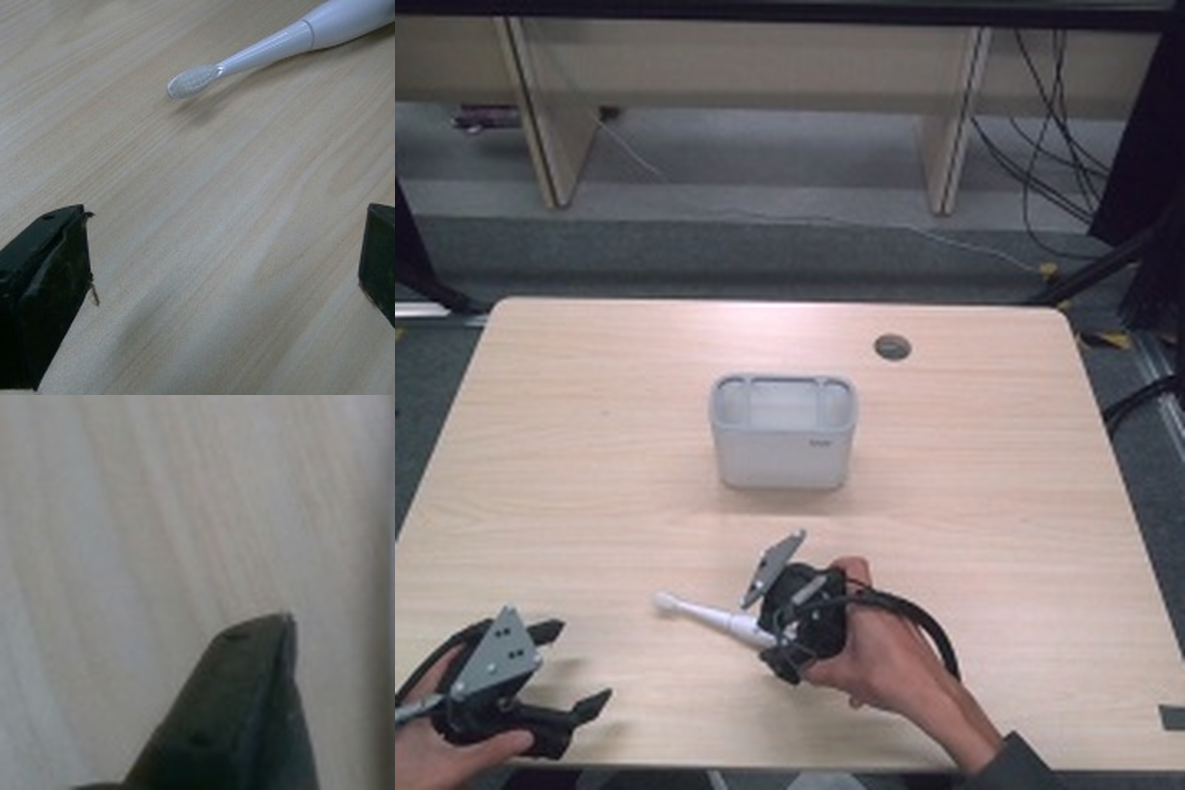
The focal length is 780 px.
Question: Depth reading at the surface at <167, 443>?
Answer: 140 millimetres.

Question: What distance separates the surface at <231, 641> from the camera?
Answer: 93 millimetres.

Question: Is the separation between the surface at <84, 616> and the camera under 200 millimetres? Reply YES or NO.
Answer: YES.

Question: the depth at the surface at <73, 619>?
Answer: 139 millimetres.

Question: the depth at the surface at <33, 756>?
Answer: 137 millimetres.

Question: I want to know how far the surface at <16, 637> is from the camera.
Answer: 140 millimetres.

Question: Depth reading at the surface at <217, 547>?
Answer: 136 millimetres.

